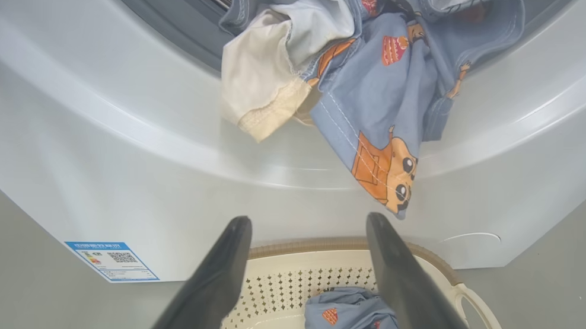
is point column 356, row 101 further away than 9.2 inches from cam no
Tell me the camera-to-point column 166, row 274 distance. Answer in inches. 15.1 inches
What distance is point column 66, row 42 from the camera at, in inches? 7.4 inches
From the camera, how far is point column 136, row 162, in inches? 9.4 inches
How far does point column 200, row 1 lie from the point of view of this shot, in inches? 6.8 inches
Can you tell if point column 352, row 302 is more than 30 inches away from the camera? no
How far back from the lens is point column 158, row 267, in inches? 14.5 inches
